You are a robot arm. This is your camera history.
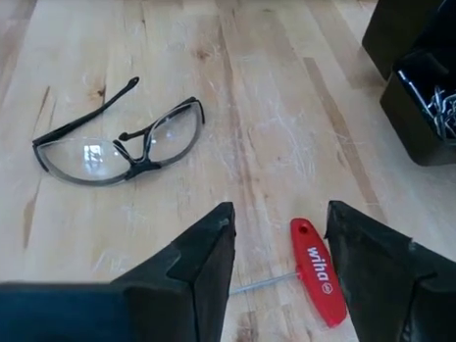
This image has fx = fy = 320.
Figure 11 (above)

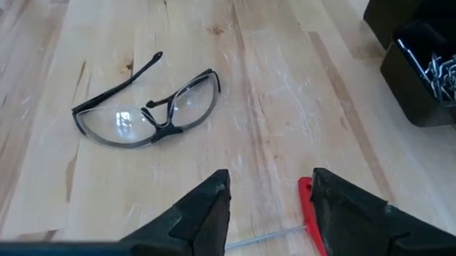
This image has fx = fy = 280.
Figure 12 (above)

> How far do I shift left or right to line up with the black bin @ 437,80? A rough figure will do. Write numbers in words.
right: seven inches
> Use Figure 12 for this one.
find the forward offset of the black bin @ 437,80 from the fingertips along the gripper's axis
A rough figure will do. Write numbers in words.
six inches
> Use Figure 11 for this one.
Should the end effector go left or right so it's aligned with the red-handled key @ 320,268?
right
